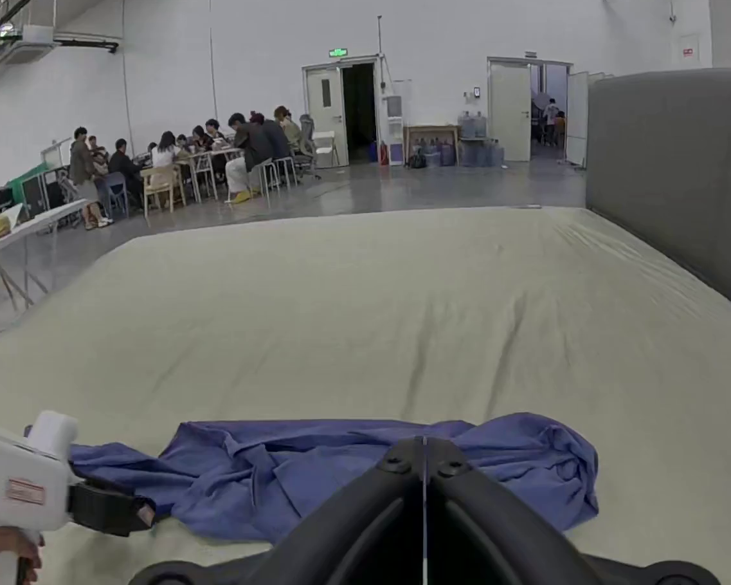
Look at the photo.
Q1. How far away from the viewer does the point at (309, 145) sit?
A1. 18.8 feet

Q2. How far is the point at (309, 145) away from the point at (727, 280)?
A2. 19.6 feet

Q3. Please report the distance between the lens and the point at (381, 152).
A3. 22.4 feet

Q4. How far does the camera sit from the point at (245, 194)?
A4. 15.8 feet

